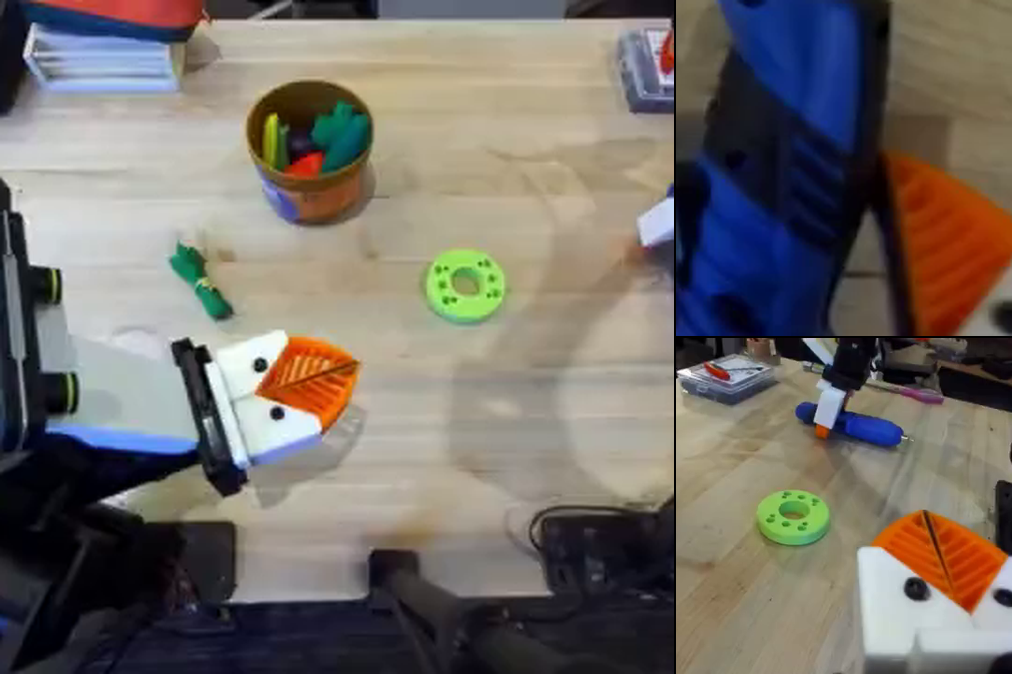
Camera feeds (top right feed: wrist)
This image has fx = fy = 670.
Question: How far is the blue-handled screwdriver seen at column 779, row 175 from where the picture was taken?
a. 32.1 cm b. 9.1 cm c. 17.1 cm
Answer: c

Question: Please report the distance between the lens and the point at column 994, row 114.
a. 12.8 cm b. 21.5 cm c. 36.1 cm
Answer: b

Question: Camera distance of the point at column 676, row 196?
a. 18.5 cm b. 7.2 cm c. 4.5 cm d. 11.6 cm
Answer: a

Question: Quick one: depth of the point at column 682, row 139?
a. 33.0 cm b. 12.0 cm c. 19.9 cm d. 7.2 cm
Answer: c

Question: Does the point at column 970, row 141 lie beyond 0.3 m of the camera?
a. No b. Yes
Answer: a

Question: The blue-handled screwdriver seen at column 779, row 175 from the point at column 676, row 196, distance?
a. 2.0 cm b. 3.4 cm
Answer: b

